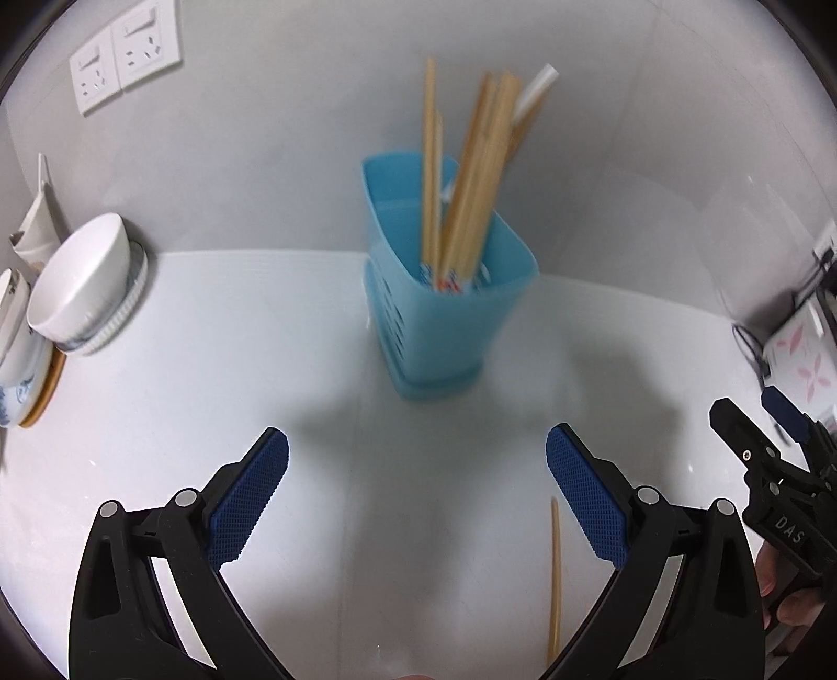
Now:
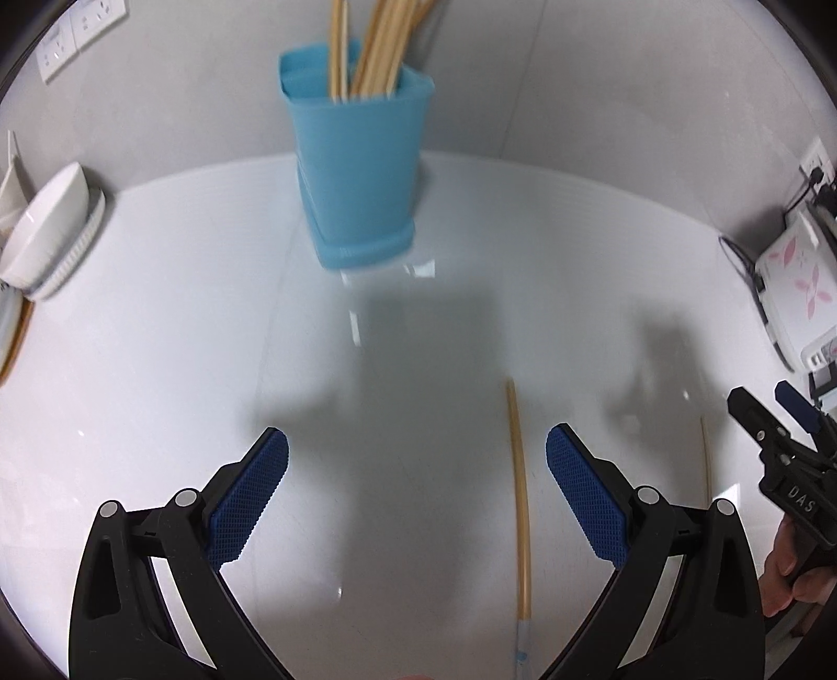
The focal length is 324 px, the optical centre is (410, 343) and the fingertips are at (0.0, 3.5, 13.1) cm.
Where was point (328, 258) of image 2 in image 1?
[405, 390]
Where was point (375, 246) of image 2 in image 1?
[447, 377]
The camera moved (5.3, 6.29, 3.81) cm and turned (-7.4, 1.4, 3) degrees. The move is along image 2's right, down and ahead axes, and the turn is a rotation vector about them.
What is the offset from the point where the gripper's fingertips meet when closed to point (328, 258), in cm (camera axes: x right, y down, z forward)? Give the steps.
In image 1: (405, 390)
Lens distortion: small
Without the rotation = (405, 390) rotated by (7.4, -1.4, -3) degrees = (399, 348)
Disparity in y = 348 - 258 = 90 px
Pixels from centre = 348 - 343 = 5 px
Depth = (focal length * move down - pixels from centre * move ahead) / disparity = (324 * 6.29 - 5 * 3.81) / 90 = (2037.96 - 19.05) / 90 = 2018.91 / 90 = 22.4 cm
Right of the camera: about -5.9 cm
Down from the camera: about -6.2 cm
Offset = (right, down, depth) - fingertips = (-5.9, -6.2, 22.4) - (0.0, 3.5, 13.1) = (-5.9, -9.7, 9.3) cm
Between the fingers? no
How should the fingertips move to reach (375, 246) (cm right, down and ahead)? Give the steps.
In image 1: (447, 377)
Lens distortion: small
Without the rotation = (447, 377) rotated by (7.4, -1.4, -3) degrees = (439, 333)
Disparity in y = 333 - 246 = 87 px
Pixels from centre = 333 - 343 = -10 px
Depth = (focal length * move down - pixels from centre * move ahead) / disparity = (324 * 6.29 - (-10) * 3.81) / 87 = (2037.96 - (-38.1)) / 87 = 2076.06 / 87 = 23.9 cm
Right of the camera: about -2.7 cm
Down from the camera: about -7.4 cm
Offset = (right, down, depth) - fingertips = (-2.7, -7.4, 23.9) - (0.0, 3.5, 13.1) = (-2.7, -10.9, 10.8) cm
Between the fingers? no
